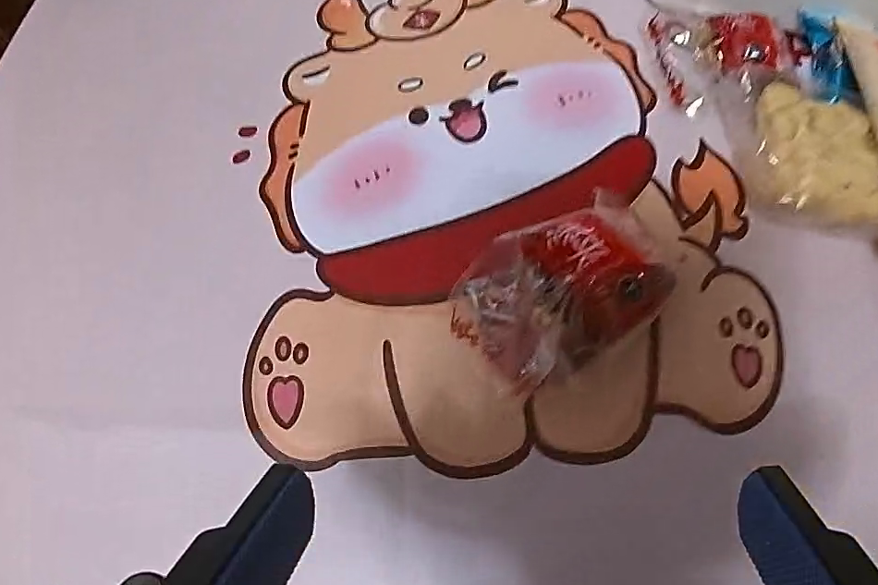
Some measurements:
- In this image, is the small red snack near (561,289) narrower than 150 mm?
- Yep
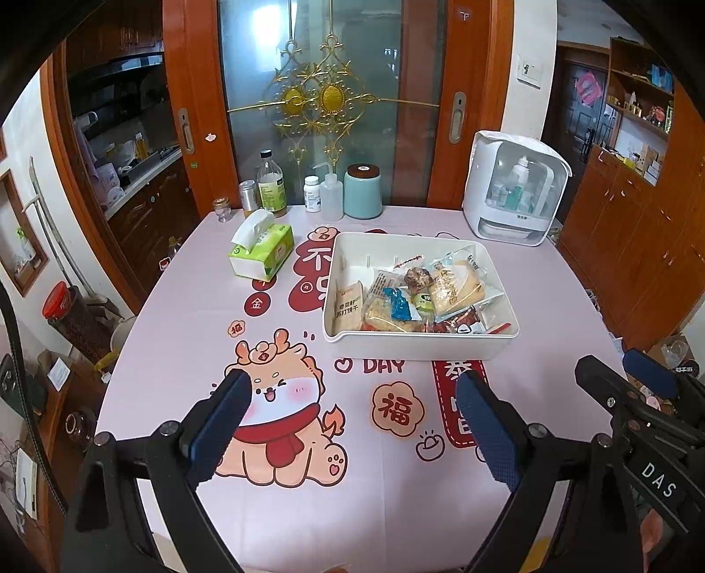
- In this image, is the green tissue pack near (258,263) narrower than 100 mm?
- Yep
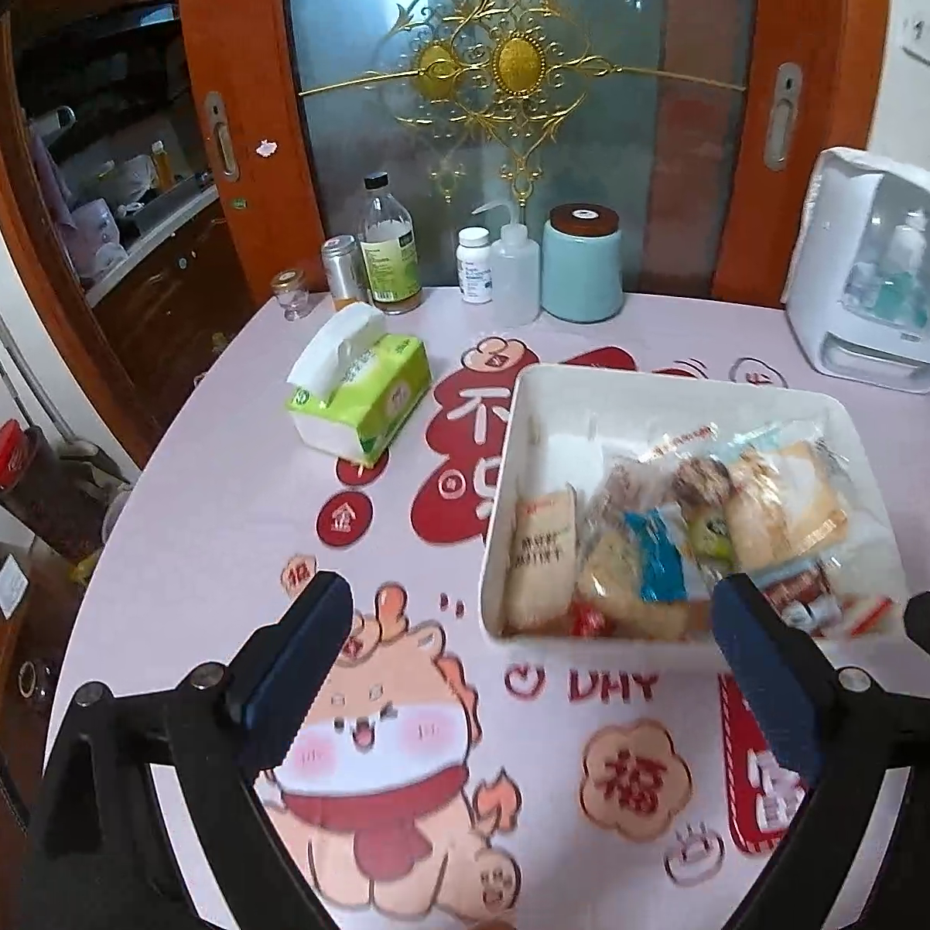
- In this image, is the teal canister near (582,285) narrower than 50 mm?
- Nope
